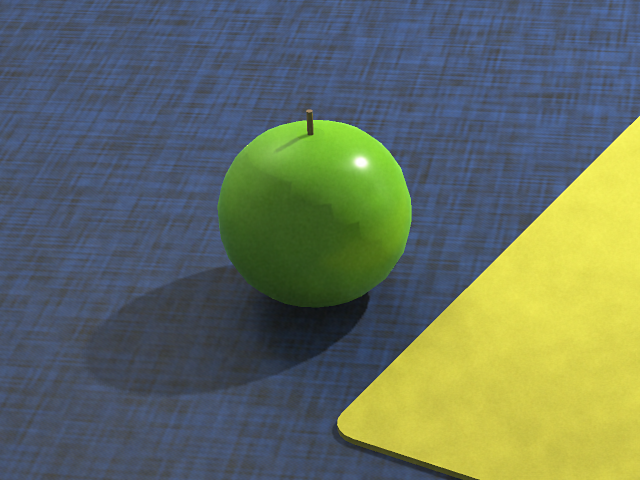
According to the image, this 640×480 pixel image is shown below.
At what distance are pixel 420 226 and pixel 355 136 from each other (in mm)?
86

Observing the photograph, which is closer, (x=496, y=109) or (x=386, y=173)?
(x=386, y=173)

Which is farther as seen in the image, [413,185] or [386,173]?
[413,185]

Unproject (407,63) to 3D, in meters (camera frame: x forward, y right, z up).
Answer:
(1.038, 0.043, 0.087)

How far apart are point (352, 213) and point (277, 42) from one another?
0.275 m

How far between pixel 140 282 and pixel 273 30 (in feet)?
0.809

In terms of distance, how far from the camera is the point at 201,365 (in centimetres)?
81.6

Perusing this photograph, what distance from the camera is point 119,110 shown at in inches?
39.65

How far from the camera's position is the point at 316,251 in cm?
80.7

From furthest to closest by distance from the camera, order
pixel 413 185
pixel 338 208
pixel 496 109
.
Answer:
1. pixel 496 109
2. pixel 413 185
3. pixel 338 208

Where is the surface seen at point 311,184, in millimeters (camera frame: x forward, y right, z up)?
(806, -3, 21)

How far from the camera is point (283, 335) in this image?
832 mm

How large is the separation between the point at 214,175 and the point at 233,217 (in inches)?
5.08

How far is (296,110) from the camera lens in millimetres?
999

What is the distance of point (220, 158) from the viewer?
961 mm

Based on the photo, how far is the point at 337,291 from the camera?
2.694 feet

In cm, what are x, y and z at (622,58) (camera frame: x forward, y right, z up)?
(103.2, 14.8, 8.9)

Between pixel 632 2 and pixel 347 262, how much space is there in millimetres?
341

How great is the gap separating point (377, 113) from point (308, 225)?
0.652 feet

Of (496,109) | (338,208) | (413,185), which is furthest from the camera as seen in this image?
(496,109)

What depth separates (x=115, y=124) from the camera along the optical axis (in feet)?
3.264

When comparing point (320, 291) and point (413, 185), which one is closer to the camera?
point (320, 291)

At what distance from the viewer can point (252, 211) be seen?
0.812 meters
